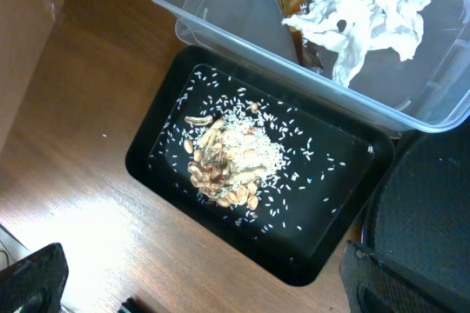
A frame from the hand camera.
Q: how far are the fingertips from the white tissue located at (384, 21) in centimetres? 30.8
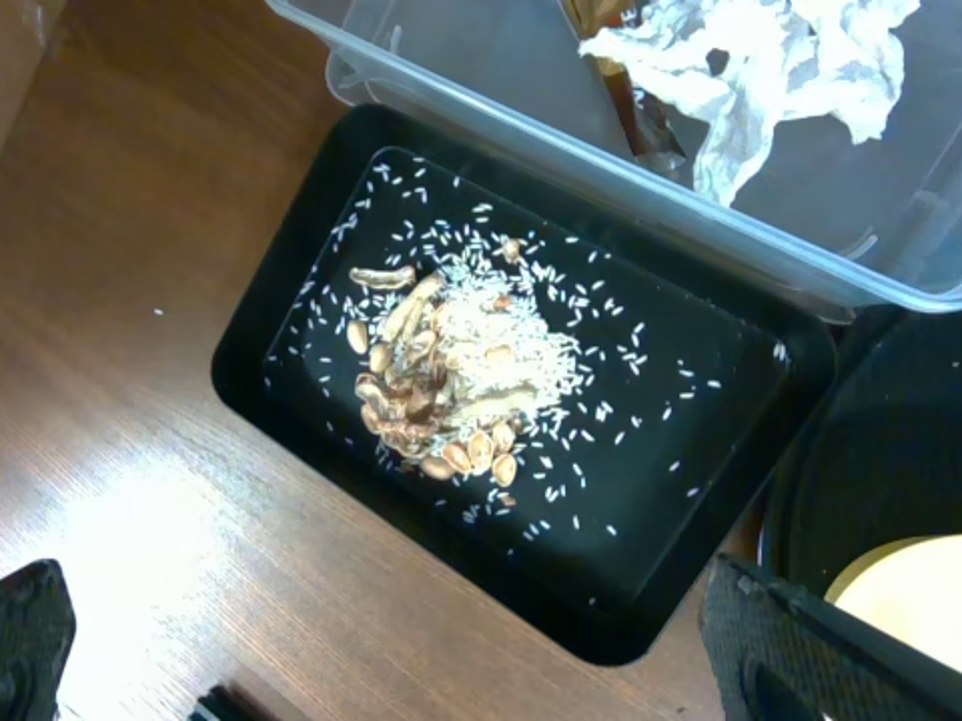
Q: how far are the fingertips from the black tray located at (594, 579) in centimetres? 27.8
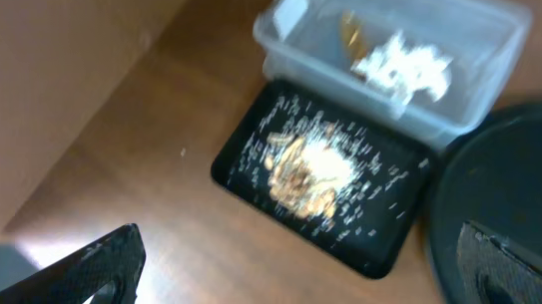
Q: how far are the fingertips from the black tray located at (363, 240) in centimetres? 36.1
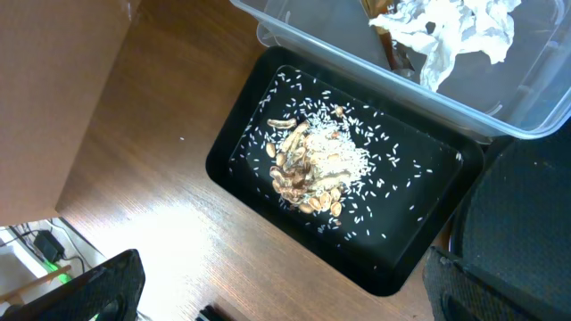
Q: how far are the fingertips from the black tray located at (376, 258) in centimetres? 27.8
